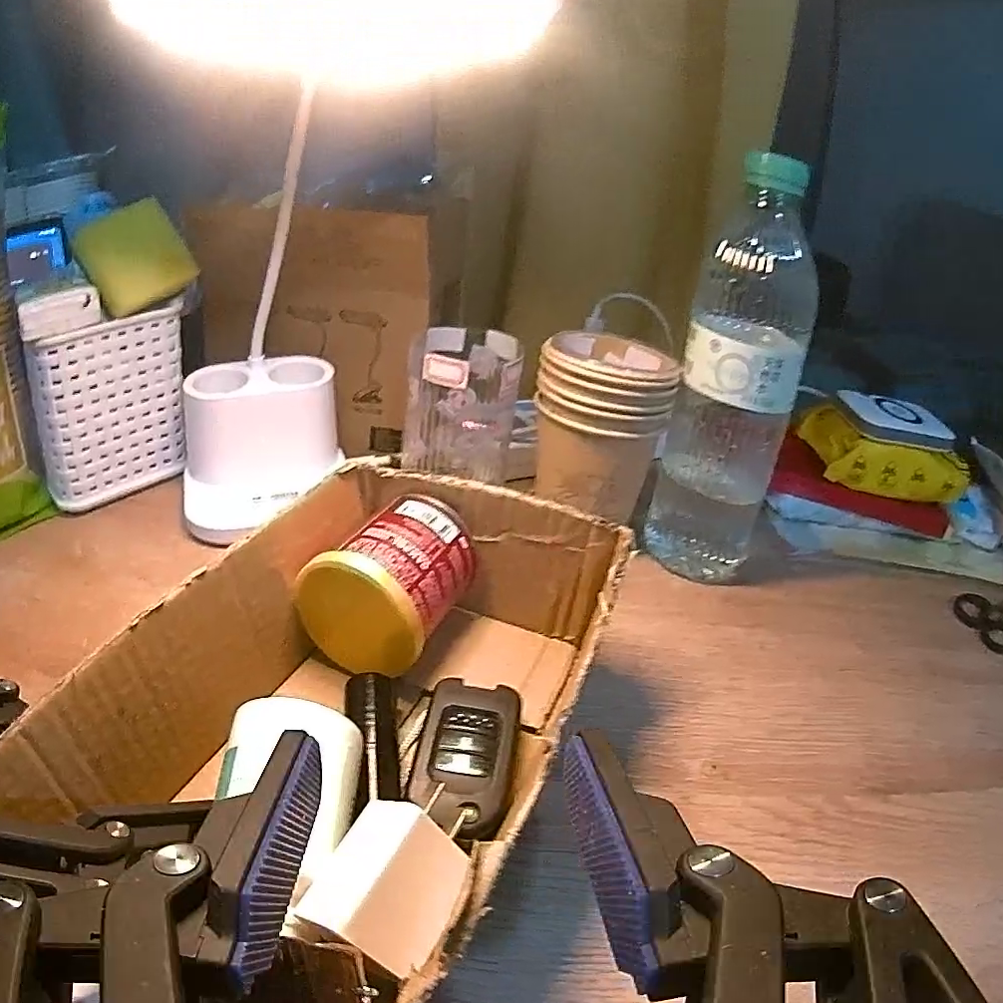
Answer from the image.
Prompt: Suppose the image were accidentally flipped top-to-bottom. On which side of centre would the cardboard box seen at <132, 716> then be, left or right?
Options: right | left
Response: left

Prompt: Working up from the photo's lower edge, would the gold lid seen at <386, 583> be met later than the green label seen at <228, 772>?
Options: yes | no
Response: yes

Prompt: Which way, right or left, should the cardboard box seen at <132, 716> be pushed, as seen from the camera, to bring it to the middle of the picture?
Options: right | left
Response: right

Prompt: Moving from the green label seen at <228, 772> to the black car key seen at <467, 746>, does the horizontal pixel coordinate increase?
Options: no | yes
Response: yes

